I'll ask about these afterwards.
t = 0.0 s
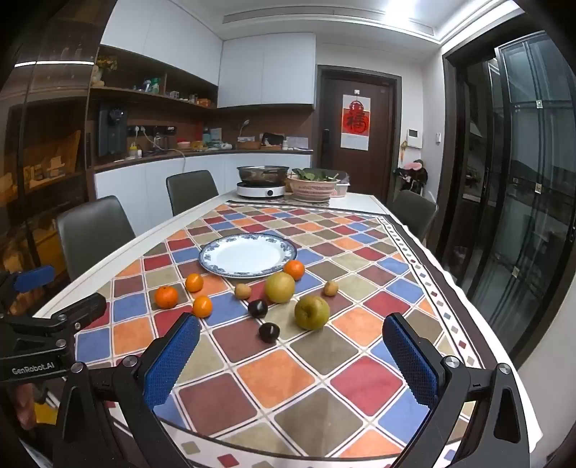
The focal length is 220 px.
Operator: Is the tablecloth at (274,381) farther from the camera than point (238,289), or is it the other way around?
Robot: Point (238,289) is further.
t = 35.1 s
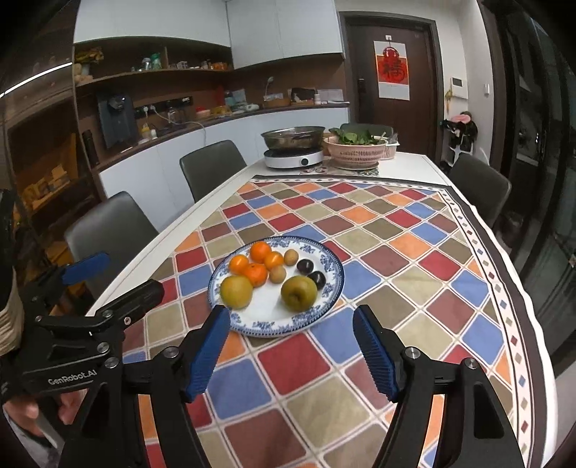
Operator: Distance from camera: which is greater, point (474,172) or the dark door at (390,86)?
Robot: The dark door at (390,86) is farther.
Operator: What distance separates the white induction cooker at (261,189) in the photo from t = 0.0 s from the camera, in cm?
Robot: Somewhere near 98.6 cm.
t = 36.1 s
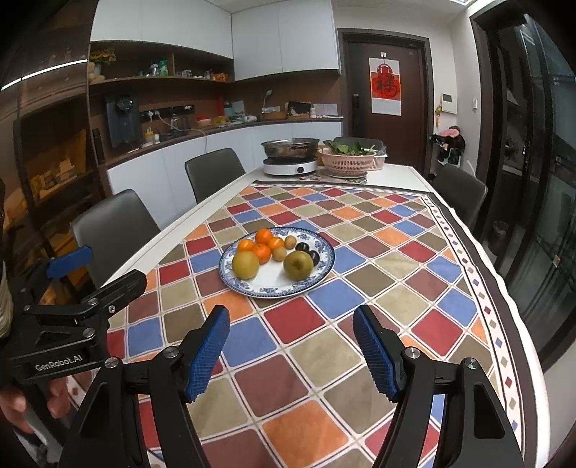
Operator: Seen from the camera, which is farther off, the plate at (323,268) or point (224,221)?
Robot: Point (224,221) sits farther back.
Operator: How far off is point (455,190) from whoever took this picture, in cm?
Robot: Approximately 65.7 cm.
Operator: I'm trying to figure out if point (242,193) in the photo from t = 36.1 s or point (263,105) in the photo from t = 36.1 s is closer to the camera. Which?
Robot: The nearer one is point (242,193) in the photo from t = 36.1 s.
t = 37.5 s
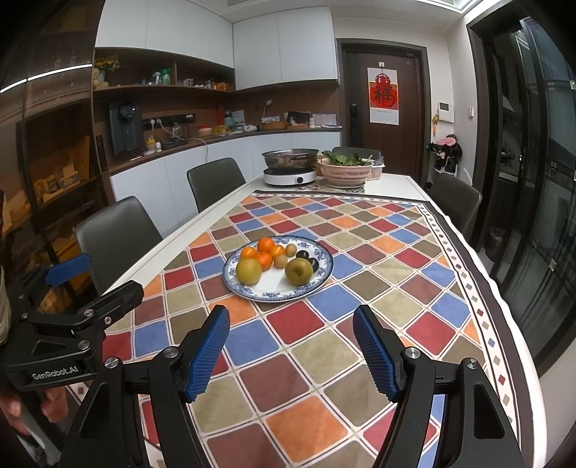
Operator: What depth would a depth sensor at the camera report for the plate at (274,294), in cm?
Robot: Estimated at 36.7 cm.
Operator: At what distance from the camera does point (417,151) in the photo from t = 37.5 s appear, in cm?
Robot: I'd say 204.2 cm.
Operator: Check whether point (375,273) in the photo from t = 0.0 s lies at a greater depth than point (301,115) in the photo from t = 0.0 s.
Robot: no
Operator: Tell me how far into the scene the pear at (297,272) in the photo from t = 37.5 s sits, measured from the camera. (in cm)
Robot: About 37.4 cm from the camera.
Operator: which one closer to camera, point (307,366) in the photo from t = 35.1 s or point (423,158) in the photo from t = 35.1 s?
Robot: Point (307,366) in the photo from t = 35.1 s, I think.
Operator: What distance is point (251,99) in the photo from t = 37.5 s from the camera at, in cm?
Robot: 202.6 cm, roughly.
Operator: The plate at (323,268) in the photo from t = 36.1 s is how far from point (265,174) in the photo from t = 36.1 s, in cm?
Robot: My estimate is 73.3 cm.
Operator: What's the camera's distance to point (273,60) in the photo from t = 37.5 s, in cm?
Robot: Maybe 153.5 cm.
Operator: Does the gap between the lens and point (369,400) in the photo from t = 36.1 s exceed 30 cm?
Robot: no
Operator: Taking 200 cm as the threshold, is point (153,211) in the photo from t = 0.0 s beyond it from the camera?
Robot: no
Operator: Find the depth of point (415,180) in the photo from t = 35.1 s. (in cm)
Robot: The camera is 66.4 cm from point (415,180) in the photo from t = 35.1 s.
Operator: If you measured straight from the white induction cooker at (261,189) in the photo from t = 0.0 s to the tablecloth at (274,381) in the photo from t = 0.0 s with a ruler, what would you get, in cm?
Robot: roughly 88.3 cm
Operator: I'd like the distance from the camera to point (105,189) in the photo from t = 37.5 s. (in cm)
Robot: Maybe 79.3 cm.
